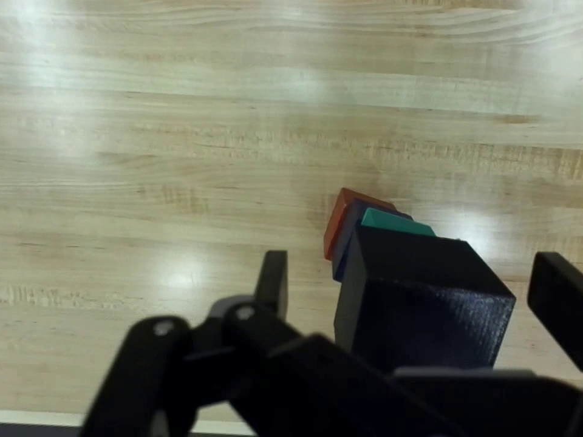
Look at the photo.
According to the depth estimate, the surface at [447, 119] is thirty-seven centimetres from the camera.
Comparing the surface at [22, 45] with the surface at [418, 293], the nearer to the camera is the surface at [418, 293].
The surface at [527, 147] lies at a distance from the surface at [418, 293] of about twenty-five centimetres.
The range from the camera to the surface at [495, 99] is thirty-six centimetres.
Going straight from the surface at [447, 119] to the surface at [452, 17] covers eight centimetres.
